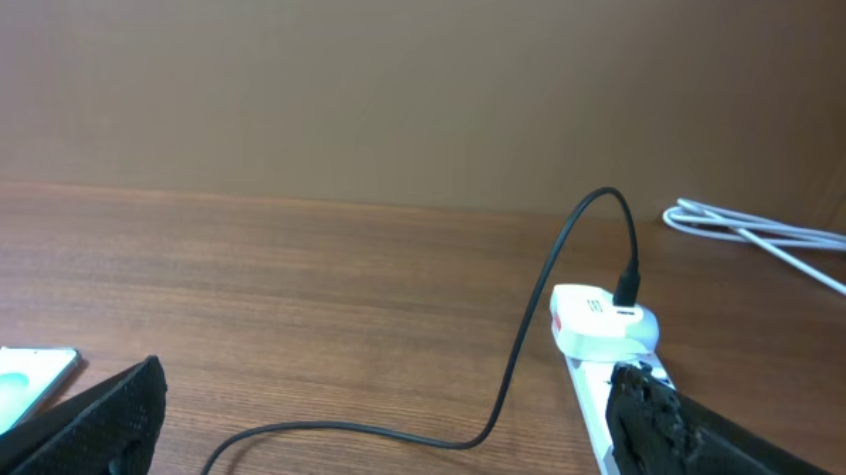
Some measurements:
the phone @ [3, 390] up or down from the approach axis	down
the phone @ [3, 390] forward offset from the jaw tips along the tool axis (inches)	6.5
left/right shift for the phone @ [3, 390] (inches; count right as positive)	-10.6
